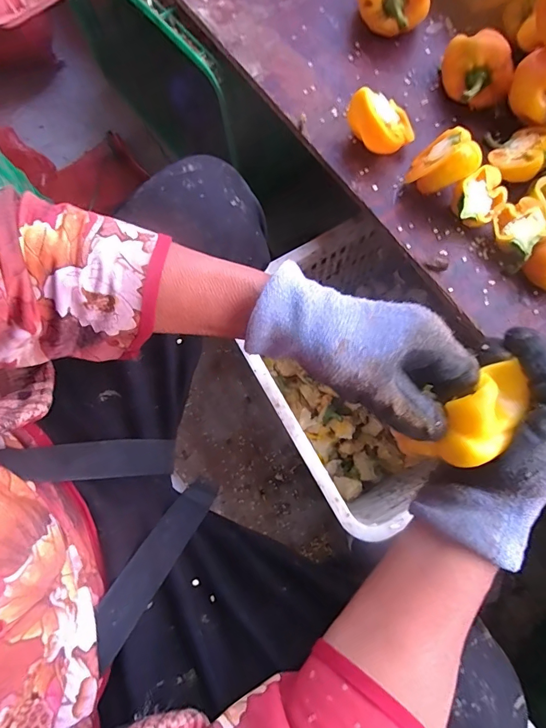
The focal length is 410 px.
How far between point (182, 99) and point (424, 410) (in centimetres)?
70.1

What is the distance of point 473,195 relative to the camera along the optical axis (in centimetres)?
42.7

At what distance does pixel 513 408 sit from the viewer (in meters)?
0.267

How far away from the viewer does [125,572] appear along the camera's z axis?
1.072 feet

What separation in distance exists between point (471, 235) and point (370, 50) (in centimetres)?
27.6

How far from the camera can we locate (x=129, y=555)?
0.335 meters

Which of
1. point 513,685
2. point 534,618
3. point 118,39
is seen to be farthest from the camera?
point 118,39

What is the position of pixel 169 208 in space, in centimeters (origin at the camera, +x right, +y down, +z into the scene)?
(-9.0, -13.5, 36.0)

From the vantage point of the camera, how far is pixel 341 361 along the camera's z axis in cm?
23.6

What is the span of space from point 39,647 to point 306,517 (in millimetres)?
583

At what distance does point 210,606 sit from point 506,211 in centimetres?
46.9

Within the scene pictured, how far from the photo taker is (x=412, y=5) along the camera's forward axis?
48.6cm

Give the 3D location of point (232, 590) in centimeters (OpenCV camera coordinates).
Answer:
(-3.4, 18.8, 34.4)

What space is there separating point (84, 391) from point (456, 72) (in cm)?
53.5

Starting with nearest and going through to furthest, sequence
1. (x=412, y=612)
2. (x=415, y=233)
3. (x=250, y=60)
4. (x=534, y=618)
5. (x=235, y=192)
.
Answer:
(x=412, y=612), (x=235, y=192), (x=415, y=233), (x=250, y=60), (x=534, y=618)

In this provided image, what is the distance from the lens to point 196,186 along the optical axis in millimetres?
356

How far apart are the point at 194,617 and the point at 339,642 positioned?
13.2cm

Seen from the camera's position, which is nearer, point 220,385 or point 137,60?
point 220,385

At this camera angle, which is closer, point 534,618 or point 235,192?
point 235,192

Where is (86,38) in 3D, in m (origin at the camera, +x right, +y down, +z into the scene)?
(-0.415, -0.725, 0.925)

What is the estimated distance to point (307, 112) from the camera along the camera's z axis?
19.47 inches

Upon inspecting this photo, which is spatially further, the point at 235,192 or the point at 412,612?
the point at 235,192

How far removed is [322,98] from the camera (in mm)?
499
